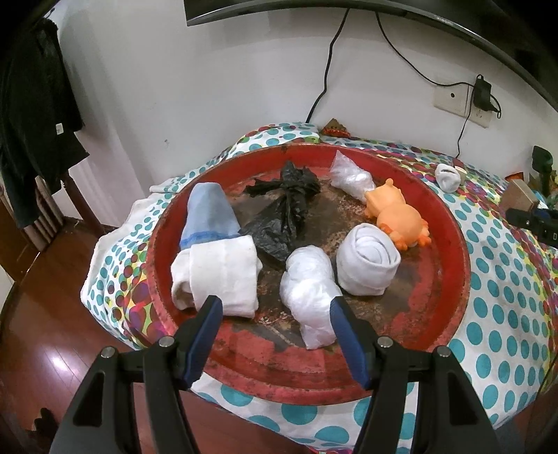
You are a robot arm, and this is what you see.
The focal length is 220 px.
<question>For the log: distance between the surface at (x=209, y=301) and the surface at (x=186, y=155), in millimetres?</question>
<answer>621 mm</answer>
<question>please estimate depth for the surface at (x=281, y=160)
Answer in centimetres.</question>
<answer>31.2 cm</answer>
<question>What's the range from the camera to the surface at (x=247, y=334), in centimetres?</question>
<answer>15.4 cm</answer>
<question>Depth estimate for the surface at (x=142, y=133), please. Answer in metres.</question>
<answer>0.556 m</answer>
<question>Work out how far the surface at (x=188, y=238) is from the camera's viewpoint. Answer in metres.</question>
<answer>0.187 m</answer>
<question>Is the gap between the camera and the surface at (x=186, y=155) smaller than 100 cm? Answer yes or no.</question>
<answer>yes</answer>
